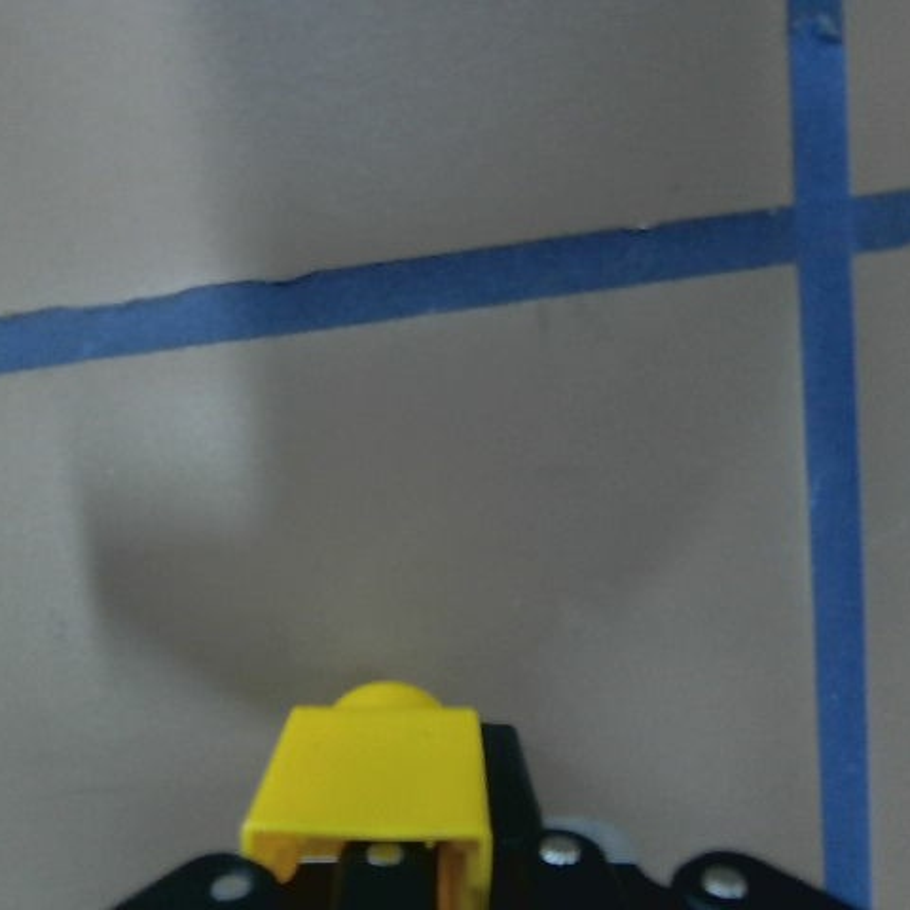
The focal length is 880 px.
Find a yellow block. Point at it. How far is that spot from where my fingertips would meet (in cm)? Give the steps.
Where the fingertips would meet: at (459, 773), depth ≈ 16.0 cm
Yellow block: at (380, 766), depth ≈ 12.7 cm
Forward = object depth - fingertip depth = 12.7 - 16.0 = -3.3 cm
Right of the fingertips ≈ -1.4 cm
Down from the fingertips ≈ -1.3 cm
Total distance = √(forward² + right² + down²) = √((-3.3)² + (-1.4)² + (-1.3)²) = 3.8 cm
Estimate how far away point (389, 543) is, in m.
0.164
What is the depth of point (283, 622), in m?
0.165
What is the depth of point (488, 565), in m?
0.166
